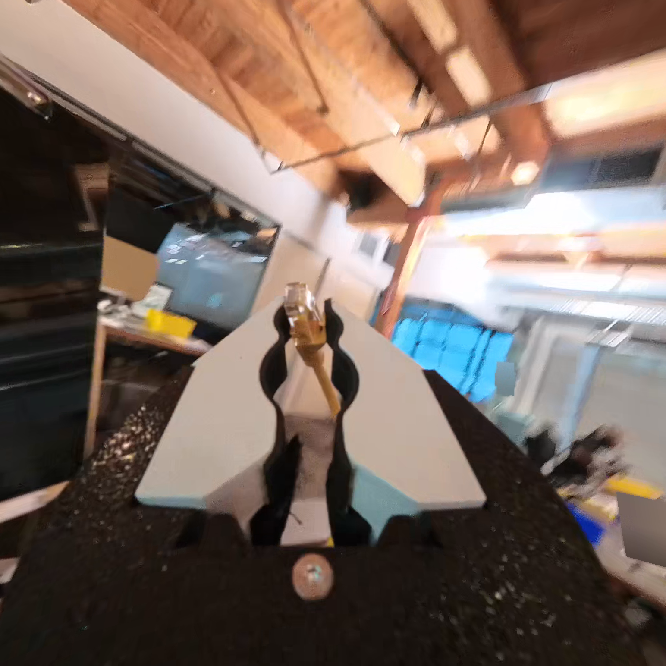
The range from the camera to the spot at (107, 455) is 0.066 m.
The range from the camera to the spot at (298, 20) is 2.692 m.
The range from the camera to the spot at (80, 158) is 0.404 m.
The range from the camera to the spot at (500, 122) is 2.702 m.
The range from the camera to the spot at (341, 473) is 0.073 m.
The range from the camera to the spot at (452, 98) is 3.063 m.
